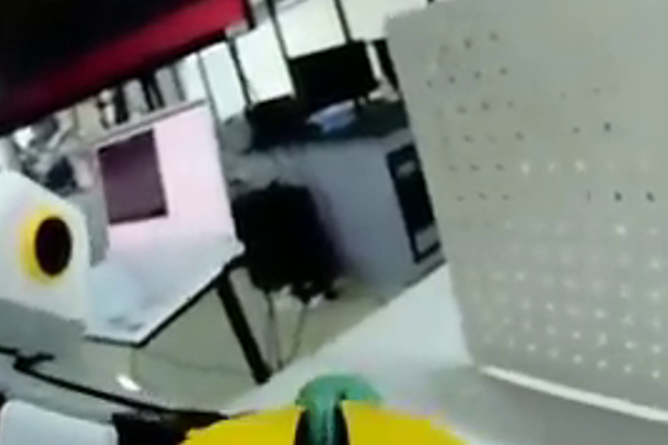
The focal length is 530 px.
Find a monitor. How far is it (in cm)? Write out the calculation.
Location: (336, 76)
Edges: (296, 86), (371, 66)
Size in pixels = √((371 − 296)² + (86 − 66)²) = 78 px
Physical size ≈ 47.3 cm
Distance = focal length × physical size ÷ size in pixels = 530 × 47.3 ÷ 78 = 321.4 cm
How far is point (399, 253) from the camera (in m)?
2.543
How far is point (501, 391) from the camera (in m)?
0.468
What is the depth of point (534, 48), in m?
0.353
